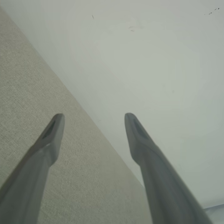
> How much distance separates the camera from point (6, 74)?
Approximately 24 centimeters.
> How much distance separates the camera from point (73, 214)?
Approximately 24 centimeters.
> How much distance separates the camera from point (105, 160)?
Approximately 43 centimeters.
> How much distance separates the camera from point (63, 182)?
Approximately 25 centimeters.
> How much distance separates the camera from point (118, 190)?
Approximately 41 centimeters.
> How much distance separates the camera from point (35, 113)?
Approximately 26 centimeters.
